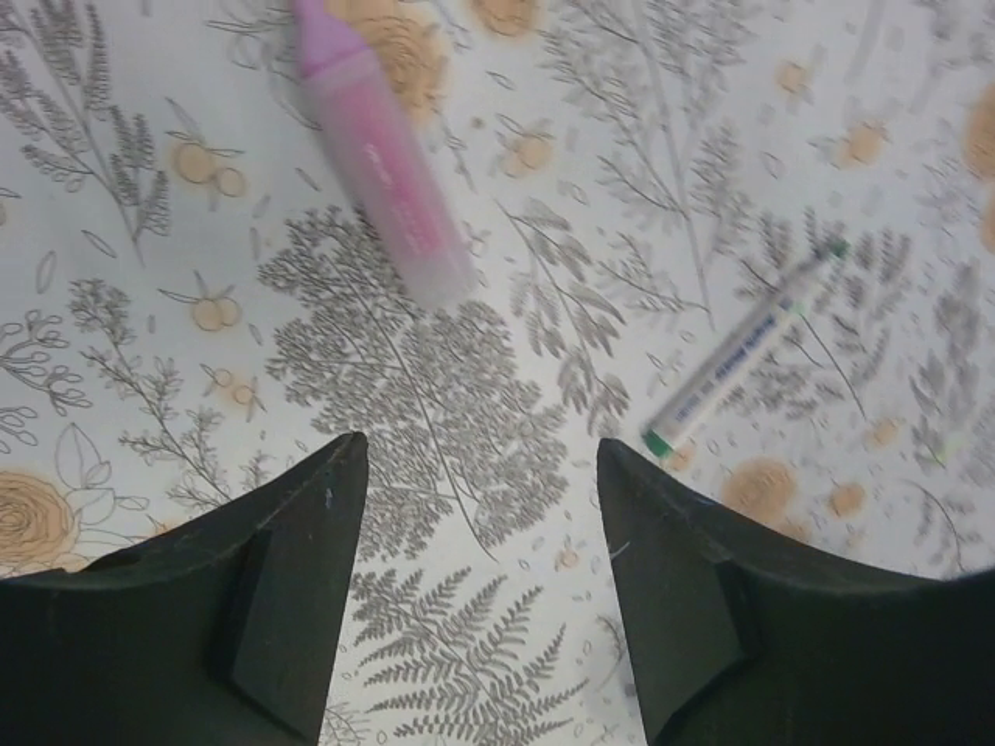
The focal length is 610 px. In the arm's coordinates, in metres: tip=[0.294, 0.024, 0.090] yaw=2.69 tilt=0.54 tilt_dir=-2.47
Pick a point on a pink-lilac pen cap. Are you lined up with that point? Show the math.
Pink-lilac pen cap: pixel (327, 39)
Where the gripper would land: (426, 345)
Offset right in the image ~ -0.027 m
Offset up in the image ~ 0.097 m
Image right, in the arm's axes = (cos(yaw), sin(yaw)) = (cos(2.69), sin(2.69)) = (-0.900, 0.436)
Image up, in the arm's axes = (-sin(yaw), cos(yaw)) = (-0.436, -0.900)
Move = offset right * image right + offset up * image up = -0.027 * (-0.900, 0.436) + 0.097 * (-0.436, -0.900) = (-0.018, -0.099) m
Goal = tip + move = (0.294, 0.024) + (-0.018, -0.099) = (0.276, -0.075) m
Distance to move = sqrt((-0.018)**2 + (-0.099)**2) = 0.101 m
Lined up (within 0.02 m)? 0.101 >= 0.02, so no
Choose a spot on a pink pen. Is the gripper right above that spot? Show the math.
Pink pen: pixel (375, 148)
Where the gripper would land: (426, 345)
Offset right in the image ~ -0.016 m
Offset up in the image ~ 0.068 m
Image right, in the arm's axes = (cos(yaw), sin(yaw)) = (cos(2.69), sin(2.69)) = (-0.900, 0.436)
Image up, in the arm's axes = (-sin(yaw), cos(yaw)) = (-0.436, -0.900)
Move = offset right * image right + offset up * image up = -0.016 * (-0.900, 0.436) + 0.068 * (-0.436, -0.900) = (-0.015, -0.068) m
Goal = tip + move = (0.294, 0.024) + (-0.015, -0.068) = (0.279, -0.044) m
Distance to move = sqrt((-0.015)**2 + (-0.068)**2) = 0.070 m
Lined up (within 0.02 m)? 0.070 >= 0.02, so no
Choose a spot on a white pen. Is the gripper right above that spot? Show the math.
White pen: pixel (743, 348)
Where the gripper would land: (426, 345)
Offset right in the image ~ 0.126 m
Offset up in the image ~ -0.008 m
Image right, in the arm's axes = (cos(yaw), sin(yaw)) = (cos(2.69), sin(2.69)) = (-0.900, 0.436)
Image up, in the arm's axes = (-sin(yaw), cos(yaw)) = (-0.436, -0.900)
Move = offset right * image right + offset up * image up = 0.126 * (-0.900, 0.436) + (-0.008) * (-0.436, -0.900) = (-0.110, 0.062) m
Goal = tip + move = (0.294, 0.024) + (-0.110, 0.062) = (0.184, 0.086) m
Distance to move = sqrt((-0.110)**2 + 0.062**2) = 0.126 m
Lined up (within 0.02 m)? 0.126 >= 0.02, so no
